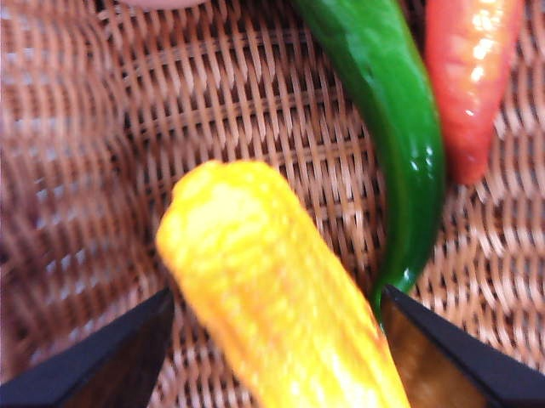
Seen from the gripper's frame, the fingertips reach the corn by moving 0.1 centimetres left, 1.0 centimetres up and 1.3 centimetres back.
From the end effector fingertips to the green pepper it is 6.4 centimetres.
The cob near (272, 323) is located 1.5 centimetres from the end effector's fingertips.
